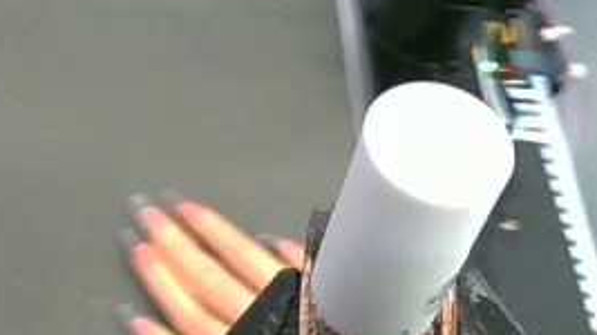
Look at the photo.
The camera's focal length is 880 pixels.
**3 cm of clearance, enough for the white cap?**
Yes

